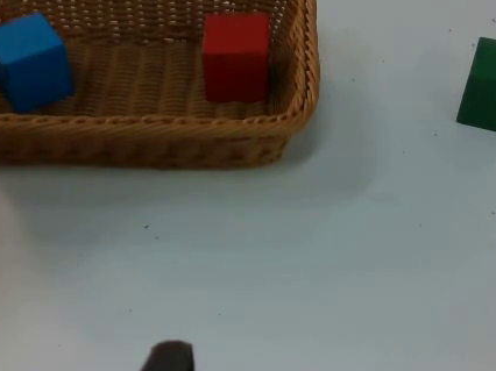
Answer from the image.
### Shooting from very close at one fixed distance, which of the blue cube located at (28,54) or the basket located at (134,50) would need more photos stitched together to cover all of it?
The basket

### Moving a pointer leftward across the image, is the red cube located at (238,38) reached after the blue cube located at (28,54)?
No

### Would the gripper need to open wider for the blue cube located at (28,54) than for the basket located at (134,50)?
No

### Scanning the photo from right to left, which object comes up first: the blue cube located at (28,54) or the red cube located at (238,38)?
The red cube

